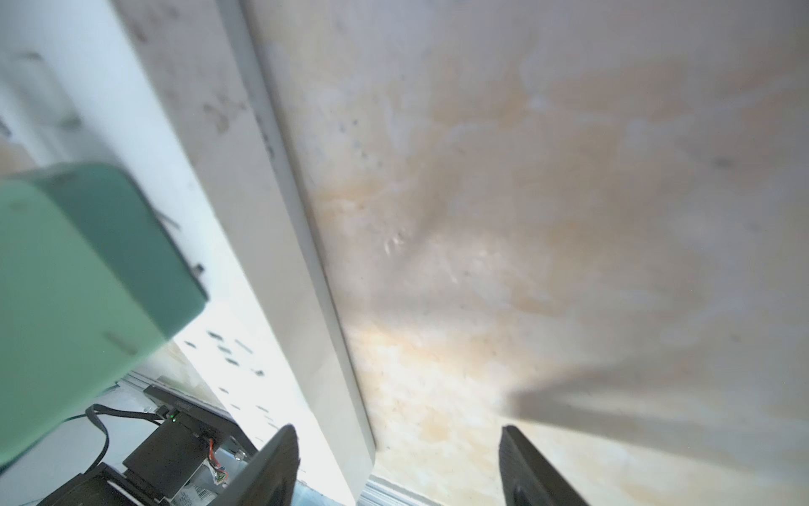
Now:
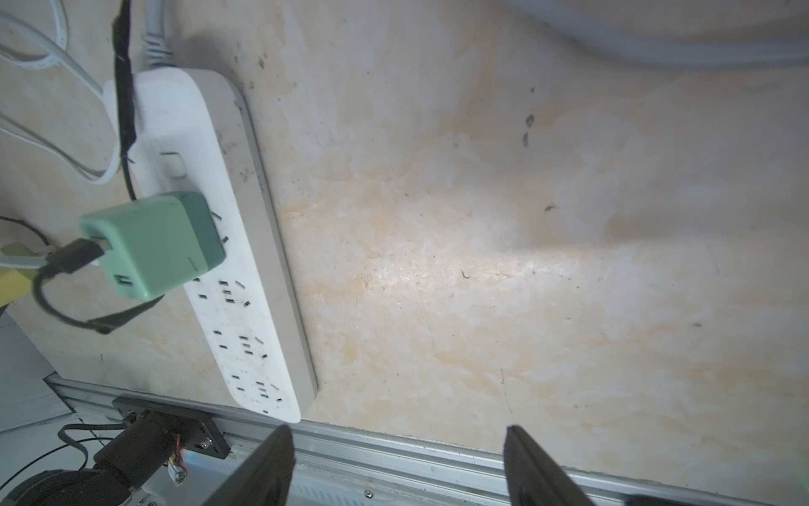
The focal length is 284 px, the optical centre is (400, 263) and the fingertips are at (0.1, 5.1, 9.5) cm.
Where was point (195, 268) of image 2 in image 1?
[130, 349]
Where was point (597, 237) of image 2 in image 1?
out of view
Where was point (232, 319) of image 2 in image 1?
[240, 381]
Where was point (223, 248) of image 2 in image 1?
[199, 283]
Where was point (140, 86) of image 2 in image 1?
out of view
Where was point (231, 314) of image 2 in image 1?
[237, 375]
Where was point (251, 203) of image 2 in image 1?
[244, 182]
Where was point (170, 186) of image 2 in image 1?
[62, 148]
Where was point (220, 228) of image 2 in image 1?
[183, 246]
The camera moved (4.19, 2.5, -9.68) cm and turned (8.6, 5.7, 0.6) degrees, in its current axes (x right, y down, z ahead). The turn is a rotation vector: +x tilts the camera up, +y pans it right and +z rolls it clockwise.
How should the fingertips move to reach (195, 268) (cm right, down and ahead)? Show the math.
Match in image 1: (130, 349)
Lens distortion: small
Without the rotation = (130, 349) rotated by (-8.6, -5.7, -0.6) degrees = (50, 415)
Parallax in y = 415 - 268 = 147 px
Pixels from centre = 415 - 263 = 152 px
Depth = (focal length * move down - pixels from centre * move ahead) / parallax = (284 * 2.5 - 152 * (-9.68)) / 147 = (710 - (-1471.36)) / 147 = 2181.36 / 147 = 14.8 cm
Right of the camera = (x - centre x) * depth / focal length = (195 - 400) * 14.8 / 284 = -10.7 cm
Down from the camera = (y - centre y) * depth / focal length = (268 - 263) * 14.8 / 284 = 0.3 cm
Offset = (right, down, depth) - fingertips = (-10.7, 0.3, 14.8) - (0.1, 5.1, 9.5) = (-10.8, -4.8, 5.3) cm
Between the fingers? no
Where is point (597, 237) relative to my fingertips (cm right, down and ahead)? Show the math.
Match in image 1: out of view, so can't triangulate
Estimated depth ~ 12.5 cm
Right of the camera = (x - centre x) * depth / focal length = (597 - 400) * 12.5 / 284 = 8.7 cm
Down from the camera = (y - centre y) * depth / focal length = (237 - 263) * 12.5 / 284 = -1.1 cm
Offset = (right, down, depth) - fingertips = (8.7, -1.1, 12.5) - (0.1, 5.1, 9.5) = (8.6, -6.2, 3.0) cm
Between the fingers? no
